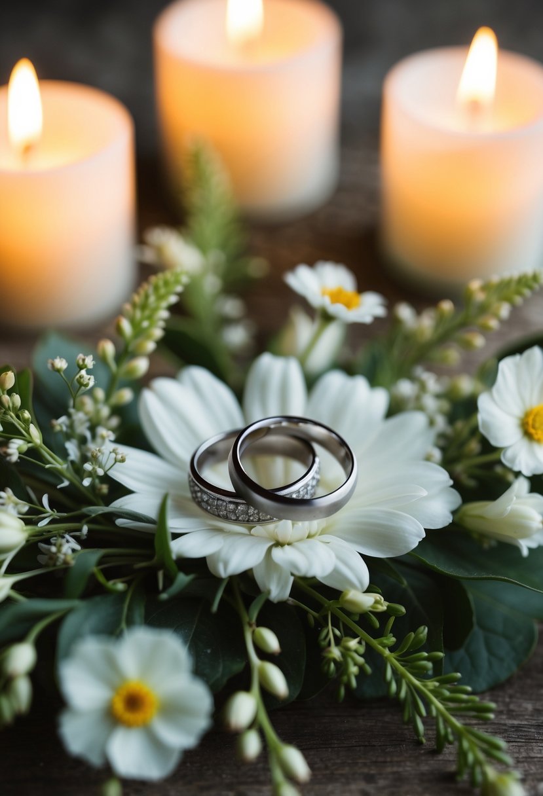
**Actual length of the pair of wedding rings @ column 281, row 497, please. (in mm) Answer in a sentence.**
Physically, the pair of wedding rings @ column 281, row 497 is about 27 millimeters in length.

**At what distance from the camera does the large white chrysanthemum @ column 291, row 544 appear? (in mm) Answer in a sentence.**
Seen from the camera, the large white chrysanthemum @ column 291, row 544 lies at a depth of 220 millimeters.

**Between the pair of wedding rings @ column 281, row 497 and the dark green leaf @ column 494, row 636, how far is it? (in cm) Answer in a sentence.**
In the real scene, the dark green leaf @ column 494, row 636 and the pair of wedding rings @ column 281, row 497 are separated by 5.3 centimeters, point to point.

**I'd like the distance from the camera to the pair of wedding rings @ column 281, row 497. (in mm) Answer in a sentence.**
In camera coordinates, the pair of wedding rings @ column 281, row 497 has a depth of 218 millimeters.

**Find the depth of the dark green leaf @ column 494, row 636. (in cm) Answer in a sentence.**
Relative to the camera, the dark green leaf @ column 494, row 636 sits at a depth of 24.5 centimeters.

